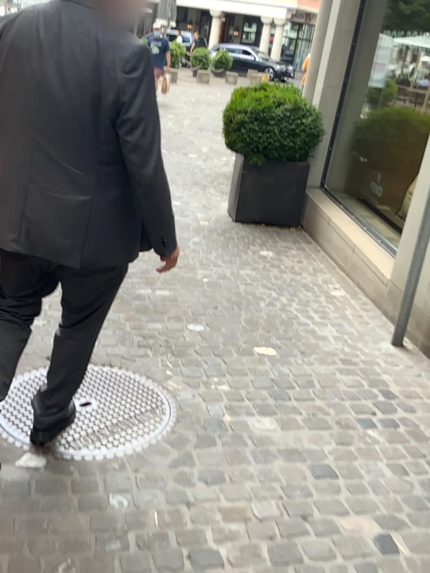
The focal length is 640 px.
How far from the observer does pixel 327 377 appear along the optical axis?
301cm

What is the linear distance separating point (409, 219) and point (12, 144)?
2342 mm

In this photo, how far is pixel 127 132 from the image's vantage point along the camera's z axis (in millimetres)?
1711

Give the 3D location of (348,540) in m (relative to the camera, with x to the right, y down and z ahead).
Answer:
(0.40, 0.76, 1.94)

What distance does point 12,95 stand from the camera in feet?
5.50

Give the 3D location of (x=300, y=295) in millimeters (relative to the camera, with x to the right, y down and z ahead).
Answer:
(539, 58, 4076)

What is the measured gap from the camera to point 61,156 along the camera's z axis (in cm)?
170

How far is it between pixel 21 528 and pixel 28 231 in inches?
33.3

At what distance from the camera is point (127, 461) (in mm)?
2191

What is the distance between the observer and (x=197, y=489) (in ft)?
6.87

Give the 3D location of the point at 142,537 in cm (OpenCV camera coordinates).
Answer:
(-21, 73, 185)

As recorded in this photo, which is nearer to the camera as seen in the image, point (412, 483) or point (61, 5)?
point (61, 5)

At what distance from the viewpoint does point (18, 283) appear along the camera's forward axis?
1982 mm

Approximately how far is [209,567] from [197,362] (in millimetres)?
1314

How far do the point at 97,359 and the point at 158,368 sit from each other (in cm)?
29

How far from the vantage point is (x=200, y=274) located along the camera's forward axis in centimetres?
418

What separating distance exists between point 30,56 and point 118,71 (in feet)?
0.78

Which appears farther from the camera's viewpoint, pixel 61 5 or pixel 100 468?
pixel 100 468

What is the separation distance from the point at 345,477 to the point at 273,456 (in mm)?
262

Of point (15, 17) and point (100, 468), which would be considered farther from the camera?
point (100, 468)

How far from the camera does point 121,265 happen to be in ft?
6.38
